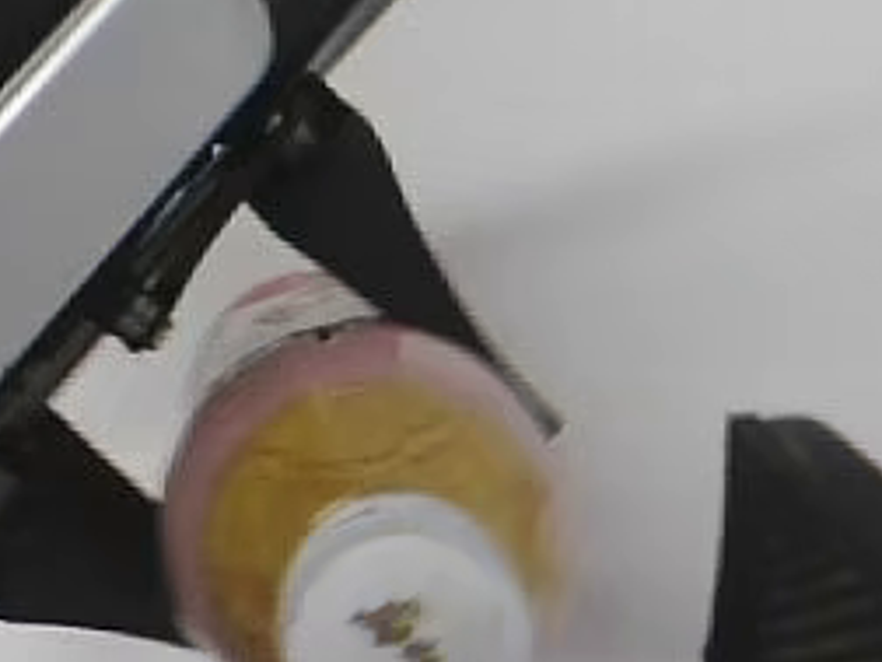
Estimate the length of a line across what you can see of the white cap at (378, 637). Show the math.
Actual size: about 2.8 cm
Opposite edges: (285, 637), (533, 637)
Apparent size = 533 - 285 = 248 px
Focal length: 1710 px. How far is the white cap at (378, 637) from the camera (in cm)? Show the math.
Depth = focal length * actual size / apparent size = 1710 * 2.8 / 248 = 19.3 cm
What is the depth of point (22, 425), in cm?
26.8
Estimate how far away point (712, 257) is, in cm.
48.1
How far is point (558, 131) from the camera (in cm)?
49.7
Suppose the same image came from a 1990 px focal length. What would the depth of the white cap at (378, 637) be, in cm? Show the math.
Depth = focal length * actual size / apparent size = 1990 * 2.8 / 248 = 22.5 cm
